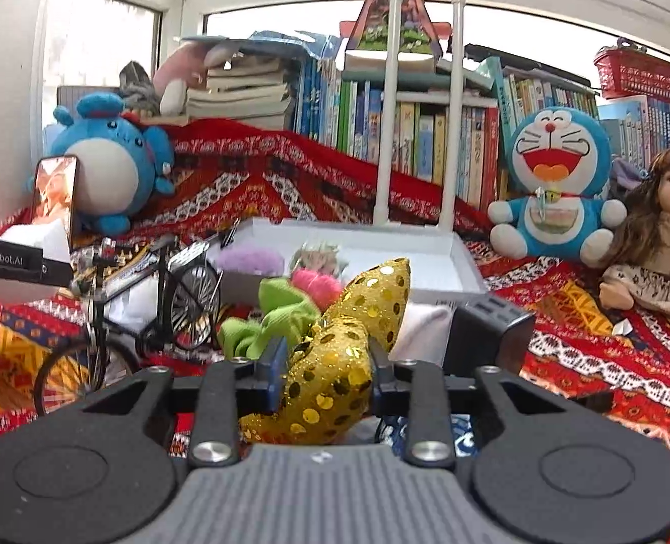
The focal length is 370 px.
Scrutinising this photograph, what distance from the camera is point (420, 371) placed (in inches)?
3.71

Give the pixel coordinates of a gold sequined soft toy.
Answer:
(347, 345)

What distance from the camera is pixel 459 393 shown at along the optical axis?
0.088 meters

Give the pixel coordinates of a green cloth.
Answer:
(272, 315)

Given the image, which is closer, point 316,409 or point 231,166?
point 316,409

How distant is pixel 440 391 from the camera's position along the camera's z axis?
3.21 inches

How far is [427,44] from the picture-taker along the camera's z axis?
0.582 metres

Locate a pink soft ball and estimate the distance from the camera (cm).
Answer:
(312, 280), 23.6 cm

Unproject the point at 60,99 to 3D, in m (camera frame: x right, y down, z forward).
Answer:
(-0.506, -0.314, 0.500)

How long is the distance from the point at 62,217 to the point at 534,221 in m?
0.683

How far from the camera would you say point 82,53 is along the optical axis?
52.5cm

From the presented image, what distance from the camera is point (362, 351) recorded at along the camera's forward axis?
0.392 ft

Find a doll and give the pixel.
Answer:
(669, 245)

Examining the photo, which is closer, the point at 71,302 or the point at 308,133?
the point at 71,302

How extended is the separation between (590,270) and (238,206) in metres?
0.557

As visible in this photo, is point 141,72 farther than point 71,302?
Yes

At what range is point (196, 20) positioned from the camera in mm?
756

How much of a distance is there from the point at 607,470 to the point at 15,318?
424 mm

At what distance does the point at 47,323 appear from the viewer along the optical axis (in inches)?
10.66

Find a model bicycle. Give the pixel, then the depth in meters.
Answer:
(145, 305), 0.256 meters

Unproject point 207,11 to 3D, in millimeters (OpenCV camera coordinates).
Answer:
(-319, -657, 742)

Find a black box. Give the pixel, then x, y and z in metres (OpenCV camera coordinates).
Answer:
[488,330], at (0.085, 0.033, 0.195)

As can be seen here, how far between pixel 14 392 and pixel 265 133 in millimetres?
503
